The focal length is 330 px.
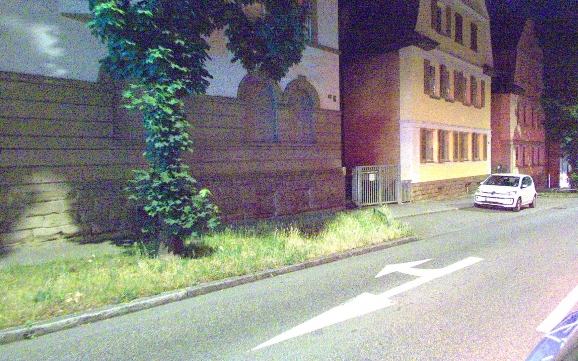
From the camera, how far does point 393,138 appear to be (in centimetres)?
1535

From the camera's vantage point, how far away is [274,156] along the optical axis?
961 cm

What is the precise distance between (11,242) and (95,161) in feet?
6.23

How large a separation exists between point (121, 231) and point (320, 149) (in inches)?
247

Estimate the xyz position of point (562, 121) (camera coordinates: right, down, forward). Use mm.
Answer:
(19156, -4001, 23137)

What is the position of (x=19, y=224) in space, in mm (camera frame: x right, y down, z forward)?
(-4757, 750, 5890)

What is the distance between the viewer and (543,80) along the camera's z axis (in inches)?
1085

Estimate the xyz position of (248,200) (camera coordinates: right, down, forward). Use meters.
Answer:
(-1.10, 0.53, 9.01)

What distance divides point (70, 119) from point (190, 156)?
2.50 m

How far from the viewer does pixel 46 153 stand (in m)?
6.14

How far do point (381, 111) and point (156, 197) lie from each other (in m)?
13.1

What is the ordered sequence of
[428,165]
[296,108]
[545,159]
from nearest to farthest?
[296,108] < [428,165] < [545,159]

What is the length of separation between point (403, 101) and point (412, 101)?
0.43 meters

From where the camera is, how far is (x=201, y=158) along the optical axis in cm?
811

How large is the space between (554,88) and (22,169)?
2928cm

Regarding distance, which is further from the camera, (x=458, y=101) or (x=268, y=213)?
(x=458, y=101)

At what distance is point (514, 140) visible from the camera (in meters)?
23.1

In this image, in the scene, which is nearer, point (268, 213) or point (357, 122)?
point (268, 213)

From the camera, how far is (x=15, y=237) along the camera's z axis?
5.88m

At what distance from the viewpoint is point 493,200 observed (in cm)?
1375

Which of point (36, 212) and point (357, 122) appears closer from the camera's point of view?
point (36, 212)

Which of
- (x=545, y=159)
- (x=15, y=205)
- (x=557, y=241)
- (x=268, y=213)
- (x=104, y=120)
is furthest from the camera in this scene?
(x=545, y=159)

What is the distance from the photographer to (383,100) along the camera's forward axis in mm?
15616
